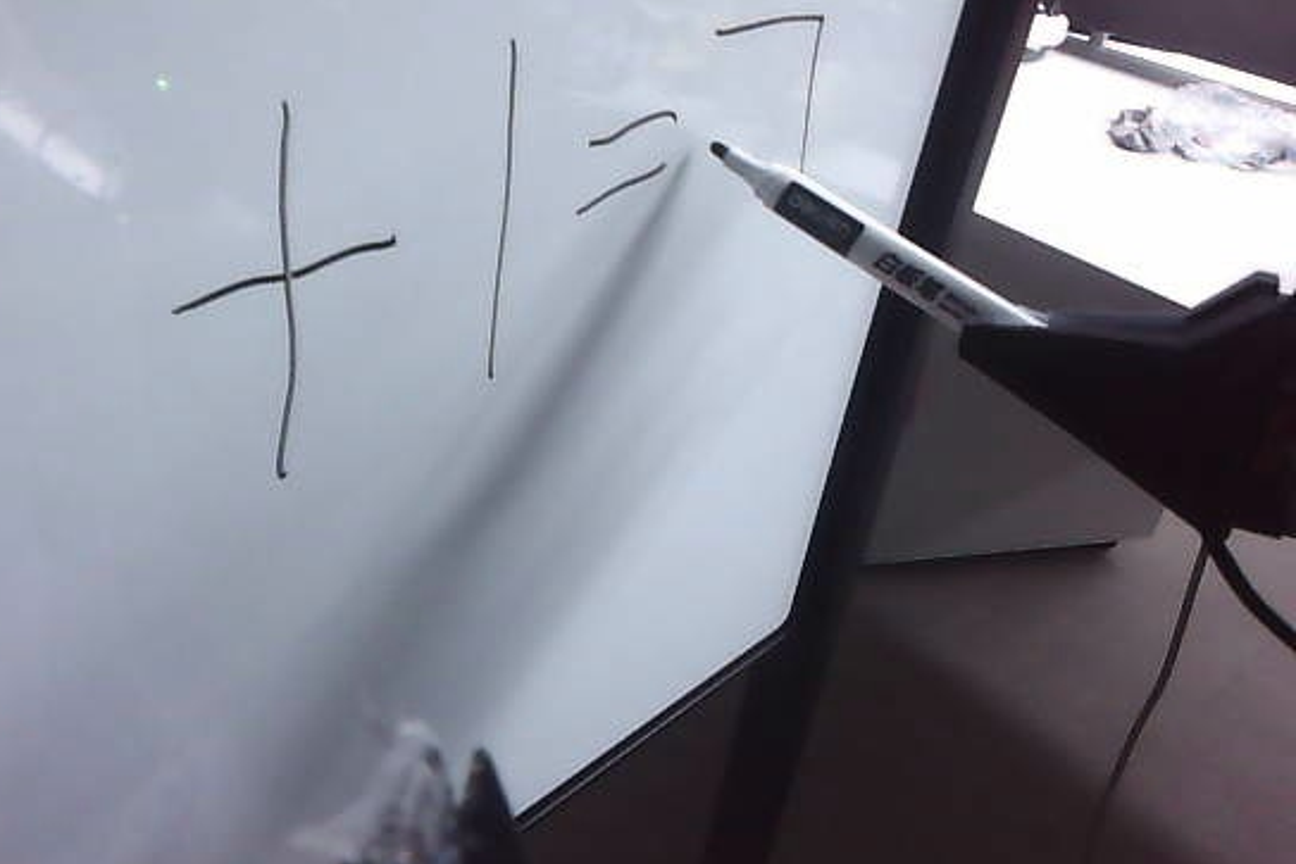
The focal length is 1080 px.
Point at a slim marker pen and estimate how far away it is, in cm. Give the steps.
Pixel: (911, 272)
Endpoints: (713, 151), (996, 323)
Size in pixels = √((996 − 713)² + (323 − 151)²) = 331 px
Physical size ≈ 11.0 cm
Distance from the camera = focal length × physical size ÷ size in pixels = 1080 × 11.0 ÷ 331 = 35.9 cm
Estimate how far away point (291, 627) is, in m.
0.34
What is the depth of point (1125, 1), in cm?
148.9
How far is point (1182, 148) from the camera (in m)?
1.18
